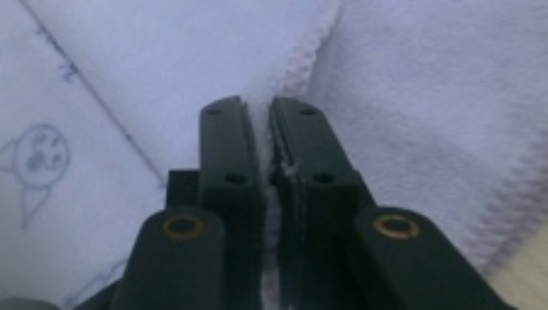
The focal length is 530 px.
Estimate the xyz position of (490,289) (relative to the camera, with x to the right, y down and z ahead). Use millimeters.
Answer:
(23, 14, 62)

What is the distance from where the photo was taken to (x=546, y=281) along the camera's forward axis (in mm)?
111

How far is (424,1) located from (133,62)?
7.3cm

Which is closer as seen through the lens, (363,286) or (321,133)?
(363,286)

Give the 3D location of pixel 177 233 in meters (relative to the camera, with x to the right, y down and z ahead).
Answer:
(-0.013, 0.010, 0.071)

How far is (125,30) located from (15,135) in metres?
0.04

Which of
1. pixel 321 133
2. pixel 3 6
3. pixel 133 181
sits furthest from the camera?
pixel 3 6

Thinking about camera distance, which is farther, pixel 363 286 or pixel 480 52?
pixel 480 52

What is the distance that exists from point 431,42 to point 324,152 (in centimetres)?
5.0

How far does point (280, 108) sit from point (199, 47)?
3.9 centimetres

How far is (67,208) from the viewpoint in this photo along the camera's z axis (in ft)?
0.41

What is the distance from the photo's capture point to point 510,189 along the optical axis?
0.10 meters

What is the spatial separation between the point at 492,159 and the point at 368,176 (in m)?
0.02

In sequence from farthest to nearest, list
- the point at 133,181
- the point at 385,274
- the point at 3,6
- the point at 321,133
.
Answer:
the point at 3,6 > the point at 133,181 > the point at 321,133 > the point at 385,274

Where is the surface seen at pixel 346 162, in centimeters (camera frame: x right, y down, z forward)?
(1.1, 0.1, 8.3)

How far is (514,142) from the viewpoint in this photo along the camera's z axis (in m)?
0.10

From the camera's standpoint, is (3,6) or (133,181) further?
(3,6)

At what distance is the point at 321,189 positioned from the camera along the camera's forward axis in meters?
0.08

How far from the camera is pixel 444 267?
2.54 inches

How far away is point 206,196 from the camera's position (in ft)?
0.25

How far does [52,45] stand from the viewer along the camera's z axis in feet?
0.50

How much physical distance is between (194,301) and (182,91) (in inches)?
2.99

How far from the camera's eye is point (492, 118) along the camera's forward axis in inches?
4.21
